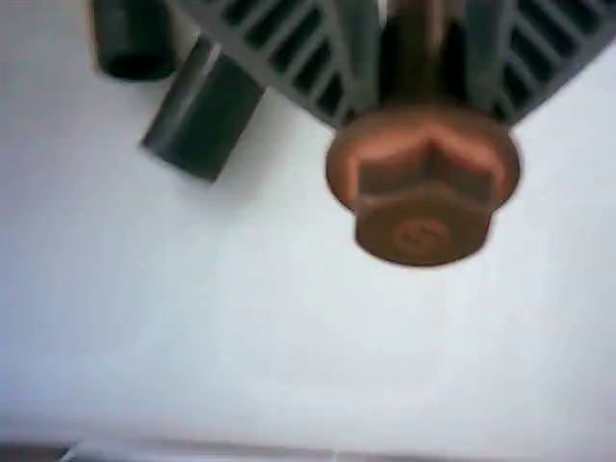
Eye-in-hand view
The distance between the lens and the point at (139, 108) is 18.6 cm.
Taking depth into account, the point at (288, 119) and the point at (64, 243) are 11.4 cm apart.
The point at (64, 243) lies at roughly 19.7 cm from the camera.
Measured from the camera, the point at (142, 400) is 22.0 cm away.
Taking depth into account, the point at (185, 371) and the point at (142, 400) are 2.7 cm apart.
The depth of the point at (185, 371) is 21.8 cm.
